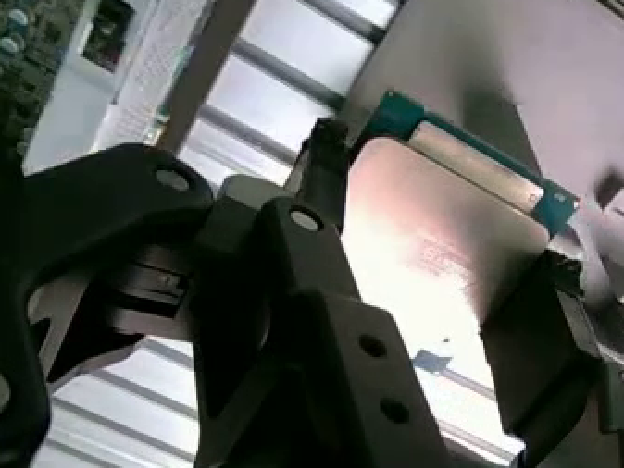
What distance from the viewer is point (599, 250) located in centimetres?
40.6

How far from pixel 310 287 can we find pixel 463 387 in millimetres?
400

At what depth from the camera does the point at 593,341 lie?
125mm

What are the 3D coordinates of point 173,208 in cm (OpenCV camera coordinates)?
(-1.9, -0.3, 10.3)

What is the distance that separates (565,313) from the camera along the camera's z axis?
12.9cm

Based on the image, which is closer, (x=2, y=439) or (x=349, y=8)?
(x=2, y=439)

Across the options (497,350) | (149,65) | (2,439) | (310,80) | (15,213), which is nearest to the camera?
(2,439)

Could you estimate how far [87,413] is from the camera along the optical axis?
50.7 cm

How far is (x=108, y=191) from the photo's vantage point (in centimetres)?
10.1

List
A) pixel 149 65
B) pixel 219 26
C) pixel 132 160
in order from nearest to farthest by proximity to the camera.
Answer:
1. pixel 132 160
2. pixel 149 65
3. pixel 219 26

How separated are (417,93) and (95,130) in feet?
0.646

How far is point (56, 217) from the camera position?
9.2cm

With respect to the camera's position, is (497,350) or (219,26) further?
(219,26)

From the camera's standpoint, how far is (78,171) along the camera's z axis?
0.333 feet

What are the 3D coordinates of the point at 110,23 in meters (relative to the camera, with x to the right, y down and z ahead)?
(-0.053, -0.056, 0.204)

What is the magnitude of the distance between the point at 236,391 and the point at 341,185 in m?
0.042

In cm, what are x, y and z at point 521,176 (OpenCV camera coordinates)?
(4.0, -1.1, 13.8)

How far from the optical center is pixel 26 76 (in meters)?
0.373

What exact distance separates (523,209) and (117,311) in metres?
0.078

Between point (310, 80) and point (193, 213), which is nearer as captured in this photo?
point (193, 213)

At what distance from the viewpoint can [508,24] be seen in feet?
1.157

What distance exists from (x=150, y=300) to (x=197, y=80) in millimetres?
278

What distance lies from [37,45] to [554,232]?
0.299 metres
